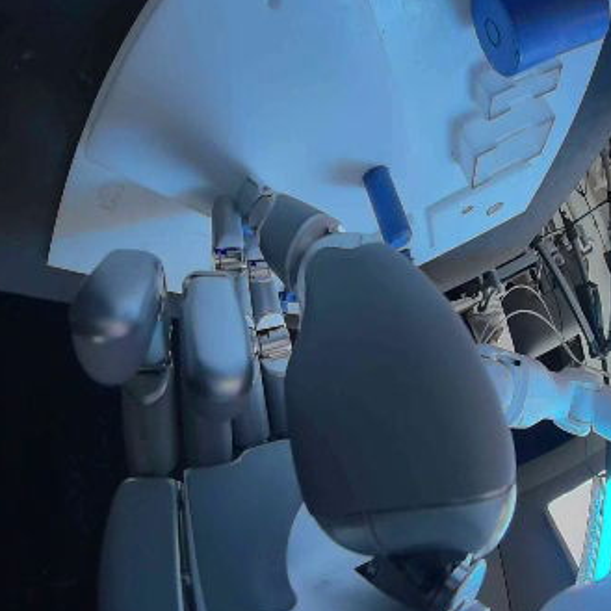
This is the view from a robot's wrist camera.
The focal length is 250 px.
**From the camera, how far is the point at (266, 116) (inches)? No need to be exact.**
About 4 inches from the camera.

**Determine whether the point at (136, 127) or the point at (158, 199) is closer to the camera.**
The closer one is the point at (136, 127).

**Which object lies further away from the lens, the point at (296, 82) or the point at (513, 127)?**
The point at (513, 127), by depth.

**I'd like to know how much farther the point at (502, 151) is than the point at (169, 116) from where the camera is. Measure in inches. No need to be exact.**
The point at (502, 151) is farther by 2 inches.

